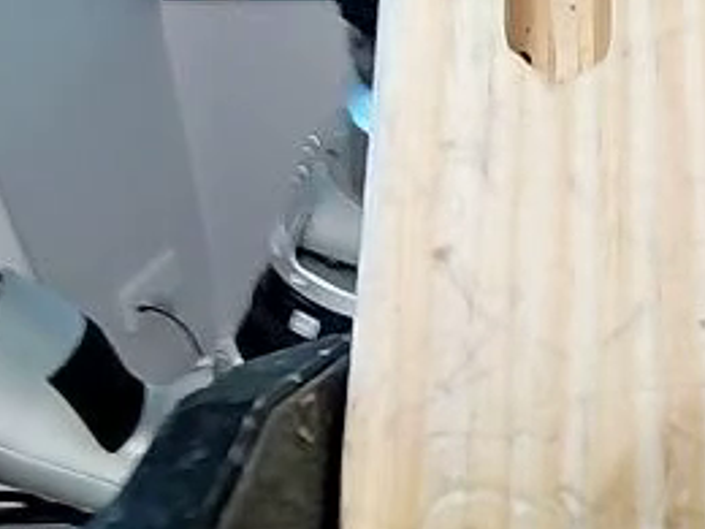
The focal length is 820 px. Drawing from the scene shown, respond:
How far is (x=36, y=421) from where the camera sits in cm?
33.9

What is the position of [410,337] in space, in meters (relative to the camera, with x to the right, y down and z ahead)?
(0.006, 0.007, 0.082)

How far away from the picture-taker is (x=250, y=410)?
0.072m

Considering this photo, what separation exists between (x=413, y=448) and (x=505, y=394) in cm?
1.0

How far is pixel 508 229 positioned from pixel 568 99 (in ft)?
0.054

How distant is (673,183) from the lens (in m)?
0.083

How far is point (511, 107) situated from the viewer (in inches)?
3.52

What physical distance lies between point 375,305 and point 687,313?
0.104 ft

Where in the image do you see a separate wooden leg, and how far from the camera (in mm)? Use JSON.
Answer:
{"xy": [551, 196], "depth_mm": 85}

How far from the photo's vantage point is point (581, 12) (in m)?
0.097

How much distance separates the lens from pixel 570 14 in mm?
97

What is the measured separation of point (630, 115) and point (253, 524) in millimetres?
56

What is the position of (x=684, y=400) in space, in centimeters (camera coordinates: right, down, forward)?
(3.2, 1.3, 7.5)

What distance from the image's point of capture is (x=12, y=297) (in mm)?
354

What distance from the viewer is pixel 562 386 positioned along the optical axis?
0.252 ft
